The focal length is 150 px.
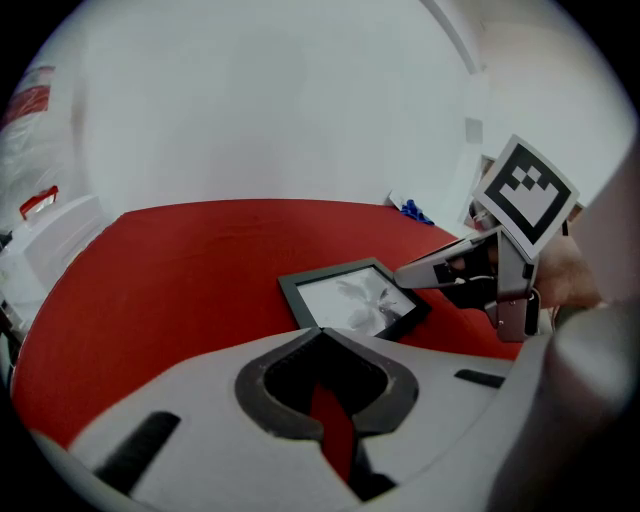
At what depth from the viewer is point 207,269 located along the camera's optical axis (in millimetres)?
164

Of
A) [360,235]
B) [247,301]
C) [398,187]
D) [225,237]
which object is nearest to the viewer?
[247,301]

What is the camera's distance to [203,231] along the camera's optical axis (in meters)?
0.232

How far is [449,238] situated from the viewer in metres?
0.506

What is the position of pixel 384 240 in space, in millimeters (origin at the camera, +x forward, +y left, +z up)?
(336, -151, 36)

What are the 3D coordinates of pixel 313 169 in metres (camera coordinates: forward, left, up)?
(0.468, 0.021, 0.292)

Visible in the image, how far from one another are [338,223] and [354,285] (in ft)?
0.736

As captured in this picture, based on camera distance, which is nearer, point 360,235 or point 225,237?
point 225,237

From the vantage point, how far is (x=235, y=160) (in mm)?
350

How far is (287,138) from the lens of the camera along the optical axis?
378 mm

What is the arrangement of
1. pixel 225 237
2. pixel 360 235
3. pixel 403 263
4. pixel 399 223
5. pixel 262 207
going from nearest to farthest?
1. pixel 225 237
2. pixel 403 263
3. pixel 360 235
4. pixel 262 207
5. pixel 399 223

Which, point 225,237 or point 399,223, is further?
point 399,223

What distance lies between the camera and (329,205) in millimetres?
500

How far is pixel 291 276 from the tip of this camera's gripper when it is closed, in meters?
0.079

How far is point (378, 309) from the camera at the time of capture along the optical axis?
0.152 meters

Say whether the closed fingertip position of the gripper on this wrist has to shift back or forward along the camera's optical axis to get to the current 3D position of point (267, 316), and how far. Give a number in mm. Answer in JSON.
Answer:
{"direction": "forward", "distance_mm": 23}

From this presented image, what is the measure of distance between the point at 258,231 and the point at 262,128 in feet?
1.056

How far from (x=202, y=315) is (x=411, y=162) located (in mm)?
941

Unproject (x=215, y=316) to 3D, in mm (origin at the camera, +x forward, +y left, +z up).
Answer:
(119, 97, -57)

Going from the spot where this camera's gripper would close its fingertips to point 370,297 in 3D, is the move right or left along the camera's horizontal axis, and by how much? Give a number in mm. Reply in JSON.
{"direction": "right", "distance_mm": 50}

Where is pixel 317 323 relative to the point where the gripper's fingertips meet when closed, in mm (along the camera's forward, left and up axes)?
(25, 10, -10)

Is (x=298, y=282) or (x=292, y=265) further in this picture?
(x=292, y=265)

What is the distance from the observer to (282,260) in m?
0.208

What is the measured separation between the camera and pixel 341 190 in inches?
22.05

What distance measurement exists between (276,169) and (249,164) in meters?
0.082

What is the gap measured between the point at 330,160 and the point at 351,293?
0.486 m

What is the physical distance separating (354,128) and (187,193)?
58.2cm
